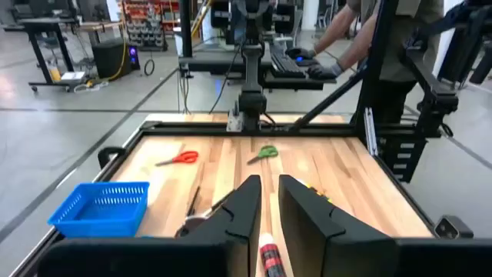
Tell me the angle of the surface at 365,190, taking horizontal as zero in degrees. 0
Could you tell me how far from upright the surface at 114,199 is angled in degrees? 16
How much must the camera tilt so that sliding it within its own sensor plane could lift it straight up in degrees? 31
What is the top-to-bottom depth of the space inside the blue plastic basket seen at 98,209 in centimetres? 6
